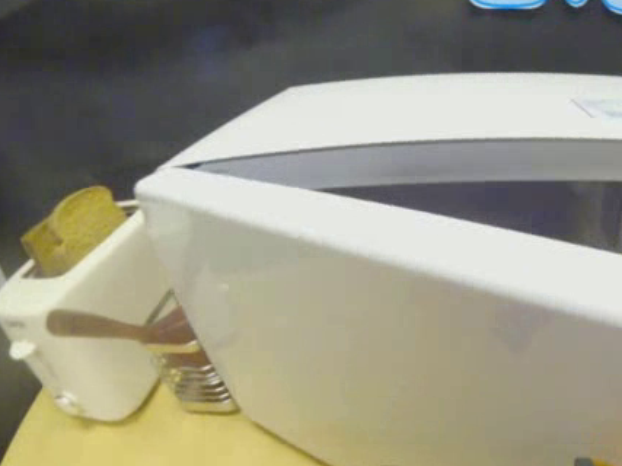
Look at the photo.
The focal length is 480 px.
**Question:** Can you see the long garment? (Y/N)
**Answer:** N.

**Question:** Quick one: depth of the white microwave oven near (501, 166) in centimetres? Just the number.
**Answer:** 23.6

